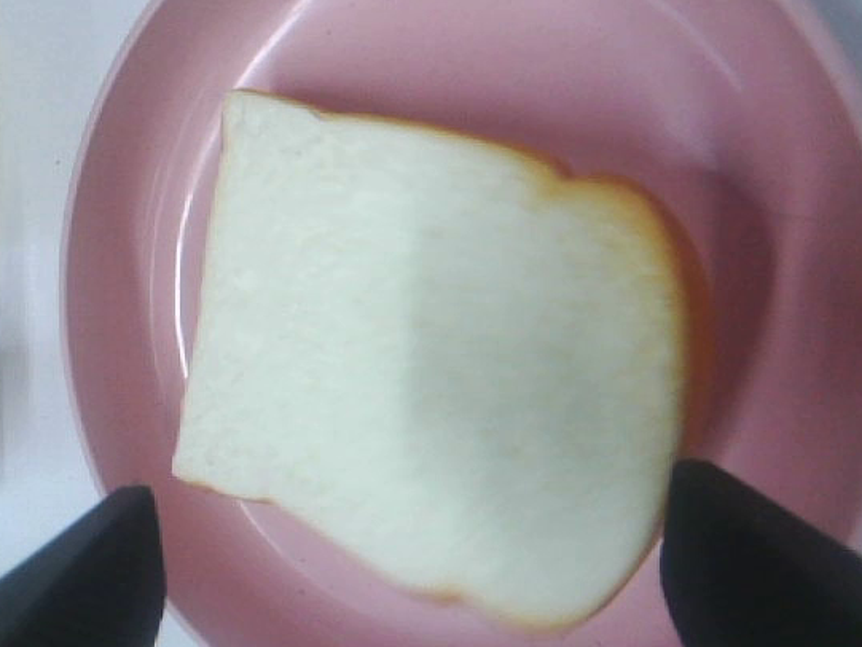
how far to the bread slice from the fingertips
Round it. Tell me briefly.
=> Distance from the fingertips to the bread slice: 7 cm.
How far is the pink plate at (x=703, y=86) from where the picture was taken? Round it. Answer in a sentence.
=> The pink plate has a depth from the camera of 16 cm.
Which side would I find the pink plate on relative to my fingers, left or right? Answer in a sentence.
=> Aligning the TCP with the pink plate requires a shift to the right.
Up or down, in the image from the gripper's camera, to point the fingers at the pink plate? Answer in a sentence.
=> In this camera frame, the fingers aim at the pink plate once they move up.
